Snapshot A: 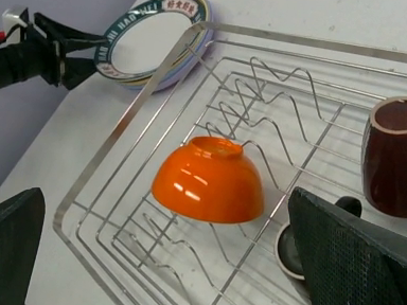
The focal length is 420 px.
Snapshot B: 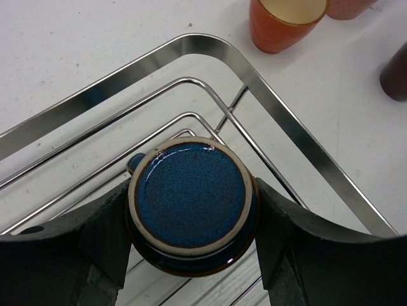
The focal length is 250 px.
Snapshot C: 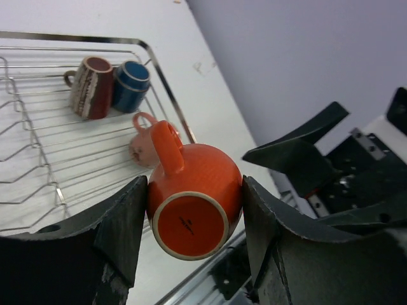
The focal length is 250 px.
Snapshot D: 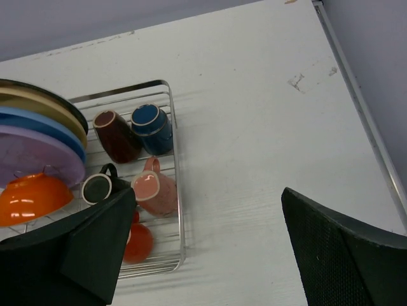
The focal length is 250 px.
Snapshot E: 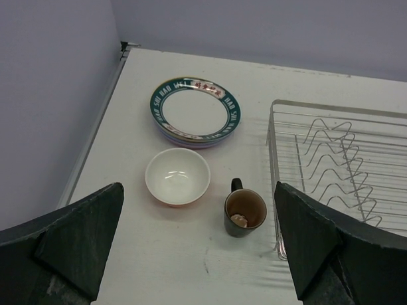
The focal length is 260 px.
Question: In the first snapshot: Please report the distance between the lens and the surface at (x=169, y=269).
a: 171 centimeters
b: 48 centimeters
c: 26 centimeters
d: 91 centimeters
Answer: b: 48 centimeters

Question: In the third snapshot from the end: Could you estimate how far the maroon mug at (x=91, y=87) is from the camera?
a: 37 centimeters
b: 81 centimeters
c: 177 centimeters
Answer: a: 37 centimeters

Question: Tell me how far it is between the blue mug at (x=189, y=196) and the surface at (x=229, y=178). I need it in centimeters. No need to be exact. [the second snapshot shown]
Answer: 2 centimeters

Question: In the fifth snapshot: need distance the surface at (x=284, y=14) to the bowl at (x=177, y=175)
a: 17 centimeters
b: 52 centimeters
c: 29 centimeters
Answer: b: 52 centimeters

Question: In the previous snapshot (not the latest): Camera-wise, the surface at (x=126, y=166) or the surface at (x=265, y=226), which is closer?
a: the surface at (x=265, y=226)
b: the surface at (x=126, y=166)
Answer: a: the surface at (x=265, y=226)

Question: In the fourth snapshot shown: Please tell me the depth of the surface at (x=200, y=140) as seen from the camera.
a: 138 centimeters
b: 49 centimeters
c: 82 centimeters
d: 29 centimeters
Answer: b: 49 centimeters

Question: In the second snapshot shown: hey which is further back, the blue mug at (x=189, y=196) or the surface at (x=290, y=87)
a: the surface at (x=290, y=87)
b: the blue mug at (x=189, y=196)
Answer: a: the surface at (x=290, y=87)

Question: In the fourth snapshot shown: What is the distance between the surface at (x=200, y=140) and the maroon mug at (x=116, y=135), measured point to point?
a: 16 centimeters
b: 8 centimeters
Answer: a: 16 centimeters

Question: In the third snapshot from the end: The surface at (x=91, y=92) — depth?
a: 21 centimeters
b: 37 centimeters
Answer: b: 37 centimeters

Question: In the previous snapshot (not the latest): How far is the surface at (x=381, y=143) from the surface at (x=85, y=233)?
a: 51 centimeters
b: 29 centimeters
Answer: a: 51 centimeters

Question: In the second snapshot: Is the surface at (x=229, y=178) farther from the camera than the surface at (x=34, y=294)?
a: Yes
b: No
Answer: a: Yes

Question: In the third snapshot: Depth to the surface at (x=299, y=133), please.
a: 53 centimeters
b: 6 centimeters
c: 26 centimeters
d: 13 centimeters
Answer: c: 26 centimeters

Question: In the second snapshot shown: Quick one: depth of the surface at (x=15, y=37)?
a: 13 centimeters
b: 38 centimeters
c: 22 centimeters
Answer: c: 22 centimeters

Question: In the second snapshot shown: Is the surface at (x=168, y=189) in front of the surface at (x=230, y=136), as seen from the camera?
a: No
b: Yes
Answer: b: Yes

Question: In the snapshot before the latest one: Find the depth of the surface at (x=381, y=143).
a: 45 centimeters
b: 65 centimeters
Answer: a: 45 centimeters

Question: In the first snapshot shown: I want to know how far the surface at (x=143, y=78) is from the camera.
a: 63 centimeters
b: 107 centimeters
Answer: a: 63 centimeters

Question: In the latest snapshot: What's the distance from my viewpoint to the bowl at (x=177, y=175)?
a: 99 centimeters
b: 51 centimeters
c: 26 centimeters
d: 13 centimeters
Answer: b: 51 centimeters

